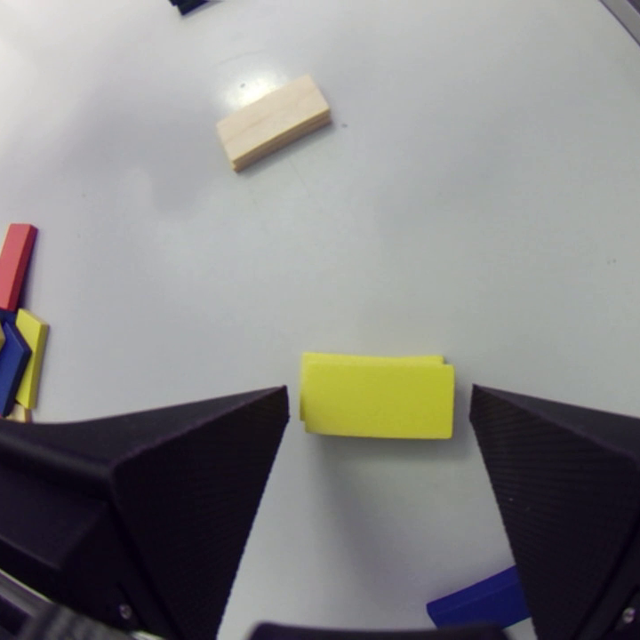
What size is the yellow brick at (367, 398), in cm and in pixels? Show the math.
True span ≈ 4.5 cm
Endpoints: (300, 398), (452, 400)
Span in pixels = √((452 - 300)² + (400 - 398)²) = 152 px
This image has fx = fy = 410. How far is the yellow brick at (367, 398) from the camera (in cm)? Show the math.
Depth = focal length × true span / span in pixels = 410 × 4.5 / 152 = 12.1 cm
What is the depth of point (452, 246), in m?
0.130
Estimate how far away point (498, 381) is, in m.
0.125
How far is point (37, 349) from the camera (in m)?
0.130
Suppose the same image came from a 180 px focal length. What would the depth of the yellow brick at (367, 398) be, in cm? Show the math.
Depth = focal length × true span / span in pixels = 180 × 4.5 / 152 = 5.3 cm
